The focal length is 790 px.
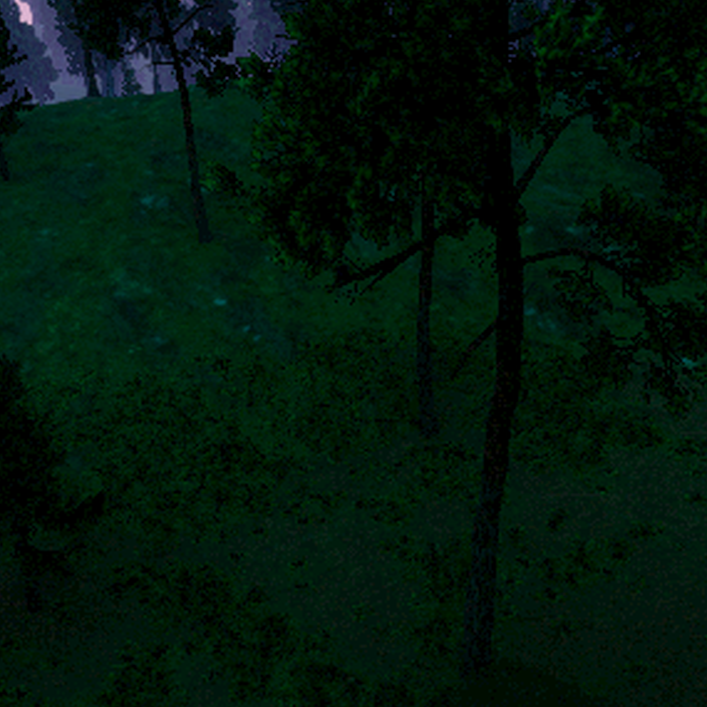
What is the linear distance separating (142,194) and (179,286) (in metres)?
10.9

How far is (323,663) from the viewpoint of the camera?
24.4 metres

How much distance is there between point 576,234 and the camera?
4848cm

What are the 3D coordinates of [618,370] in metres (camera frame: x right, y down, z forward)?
(5.33, 0.34, 15.79)

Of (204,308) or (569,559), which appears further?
(204,308)

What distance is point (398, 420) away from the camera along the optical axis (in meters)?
35.7

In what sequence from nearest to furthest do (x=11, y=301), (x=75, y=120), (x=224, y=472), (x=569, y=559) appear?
(x=569, y=559) < (x=224, y=472) < (x=11, y=301) < (x=75, y=120)

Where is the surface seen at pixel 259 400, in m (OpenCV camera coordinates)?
(-4.40, 2.20, 37.51)

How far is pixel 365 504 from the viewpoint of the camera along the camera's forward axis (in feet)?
102

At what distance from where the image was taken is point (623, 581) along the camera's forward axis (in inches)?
1038

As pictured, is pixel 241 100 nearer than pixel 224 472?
No

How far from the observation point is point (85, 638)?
25543 millimetres

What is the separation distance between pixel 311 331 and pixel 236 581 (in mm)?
16161

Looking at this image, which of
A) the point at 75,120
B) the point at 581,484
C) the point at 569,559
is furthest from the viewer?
the point at 75,120

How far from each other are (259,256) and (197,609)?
2488cm

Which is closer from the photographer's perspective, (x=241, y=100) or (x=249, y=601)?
(x=249, y=601)

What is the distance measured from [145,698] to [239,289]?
25.1 meters

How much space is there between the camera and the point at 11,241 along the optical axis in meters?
46.7

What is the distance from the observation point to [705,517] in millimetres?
28677

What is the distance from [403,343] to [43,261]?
2135 centimetres

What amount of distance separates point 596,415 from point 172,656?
20.3m

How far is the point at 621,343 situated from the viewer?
40.5m

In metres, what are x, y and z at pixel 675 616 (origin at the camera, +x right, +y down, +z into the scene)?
(10.15, 8.24, 24.81)
